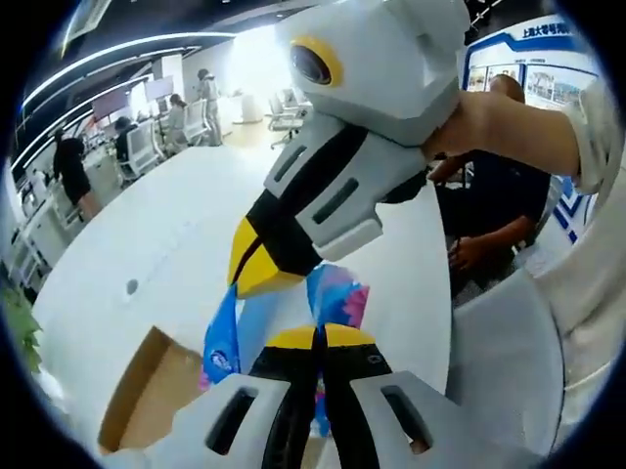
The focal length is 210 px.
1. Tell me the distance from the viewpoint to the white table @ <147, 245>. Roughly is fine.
Around 38 centimeters.
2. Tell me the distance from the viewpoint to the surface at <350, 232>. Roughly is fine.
Around 9 centimeters.
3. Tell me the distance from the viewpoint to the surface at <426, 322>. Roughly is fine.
Around 28 centimeters.
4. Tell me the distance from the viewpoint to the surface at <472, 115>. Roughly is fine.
Around 7 centimeters.
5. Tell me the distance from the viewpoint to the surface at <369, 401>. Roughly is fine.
Around 4 centimeters.
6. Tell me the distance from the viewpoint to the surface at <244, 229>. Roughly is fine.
Around 12 centimeters.
